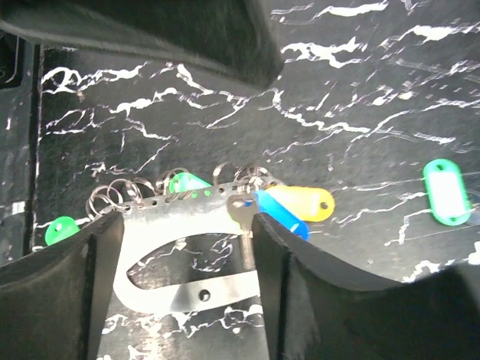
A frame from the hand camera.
To set a cup at the far right of the pair in the image, next to which object should it go, the yellow tag seen at <307, 202> or the green tag seen at <442, 175>?
the green tag
If the image were flipped left-to-right, on which side of the green tag seen at <442, 175> would the yellow tag seen at <307, 202> be, left or right?
right
